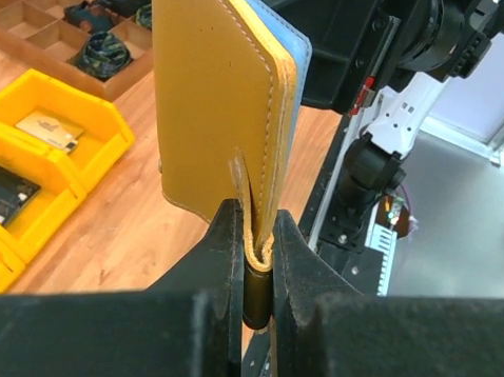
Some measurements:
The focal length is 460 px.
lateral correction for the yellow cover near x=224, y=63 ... Left.
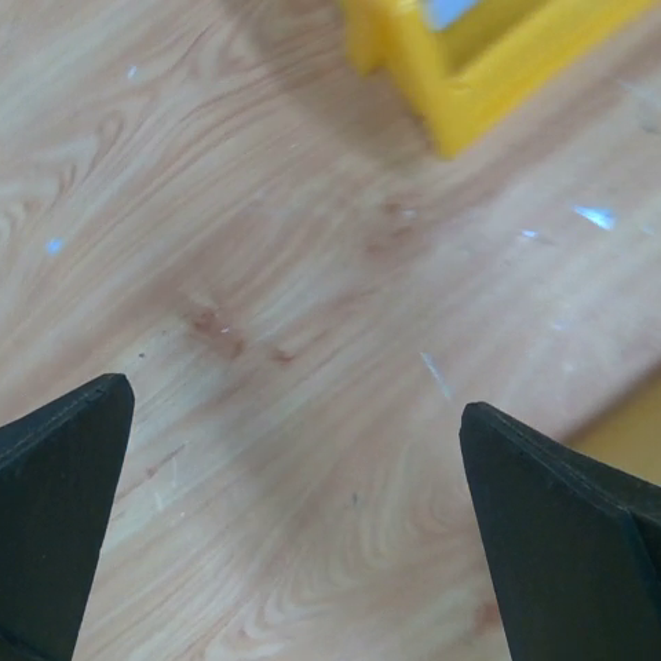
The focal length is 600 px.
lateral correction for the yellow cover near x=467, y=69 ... Right.
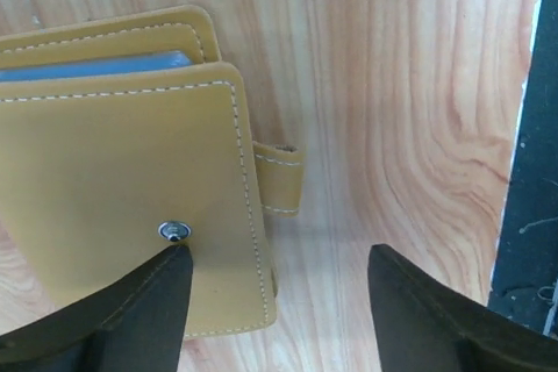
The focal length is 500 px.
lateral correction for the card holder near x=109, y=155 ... Left.
